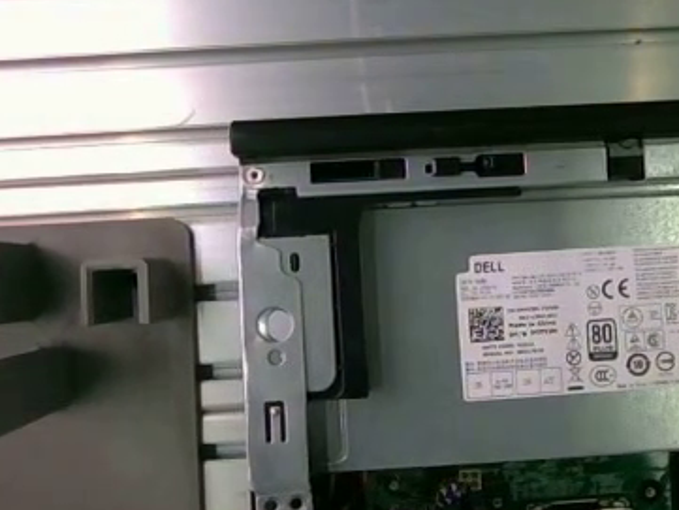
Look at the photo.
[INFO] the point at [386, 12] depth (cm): 37.7
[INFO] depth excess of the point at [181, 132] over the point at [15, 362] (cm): 5.0
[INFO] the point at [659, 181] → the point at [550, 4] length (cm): 19.8
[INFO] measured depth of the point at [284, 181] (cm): 20.9
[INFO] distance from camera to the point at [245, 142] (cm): 20.4
